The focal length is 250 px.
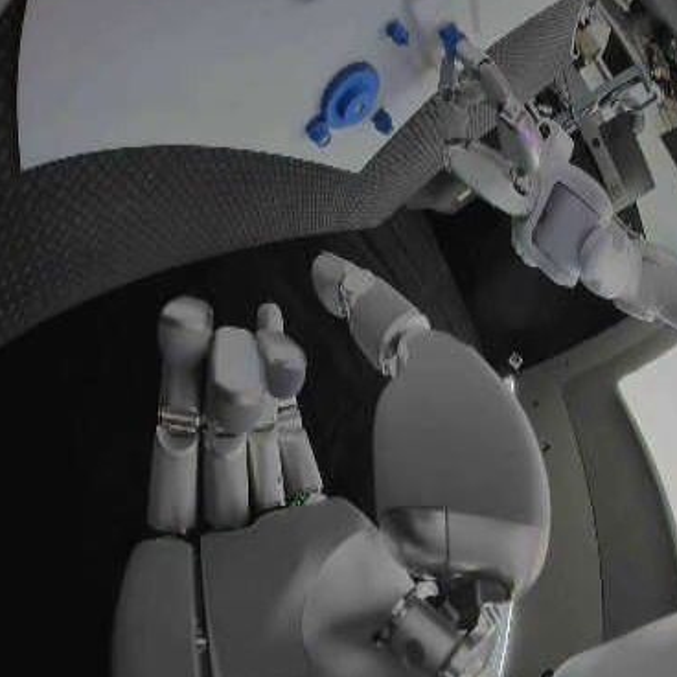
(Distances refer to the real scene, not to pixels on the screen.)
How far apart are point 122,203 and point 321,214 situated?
344 millimetres

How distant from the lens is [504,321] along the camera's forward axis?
3187 millimetres

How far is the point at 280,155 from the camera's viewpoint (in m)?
0.229

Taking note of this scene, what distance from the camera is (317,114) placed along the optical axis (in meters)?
0.203

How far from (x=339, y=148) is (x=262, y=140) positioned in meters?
0.123

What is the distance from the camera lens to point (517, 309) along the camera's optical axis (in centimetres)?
298.4

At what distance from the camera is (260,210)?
0.295m

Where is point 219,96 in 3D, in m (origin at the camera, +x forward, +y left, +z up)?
(0.127, 0.077, 0.133)

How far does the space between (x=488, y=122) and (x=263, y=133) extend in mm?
575

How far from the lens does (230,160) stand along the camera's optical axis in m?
0.190

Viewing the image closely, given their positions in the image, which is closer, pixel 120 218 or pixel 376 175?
pixel 120 218

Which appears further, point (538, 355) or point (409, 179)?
point (538, 355)

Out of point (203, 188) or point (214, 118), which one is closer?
point (214, 118)

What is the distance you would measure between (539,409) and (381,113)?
3.922 m

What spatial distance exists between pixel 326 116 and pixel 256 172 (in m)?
0.083

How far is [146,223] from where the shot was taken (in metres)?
0.170

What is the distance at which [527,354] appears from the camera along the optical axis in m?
3.197

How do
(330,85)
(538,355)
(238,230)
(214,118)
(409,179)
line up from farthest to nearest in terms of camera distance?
(538,355) → (409,179) → (238,230) → (330,85) → (214,118)

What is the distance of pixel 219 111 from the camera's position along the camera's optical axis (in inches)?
5.38

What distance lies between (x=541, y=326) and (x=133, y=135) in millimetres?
4116

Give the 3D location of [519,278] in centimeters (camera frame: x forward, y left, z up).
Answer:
(276.5, -239.0, 66.1)

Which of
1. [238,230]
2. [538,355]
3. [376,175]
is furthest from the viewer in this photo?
[538,355]

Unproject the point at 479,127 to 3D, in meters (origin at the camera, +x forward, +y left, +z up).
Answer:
(0.465, -0.338, 0.406)
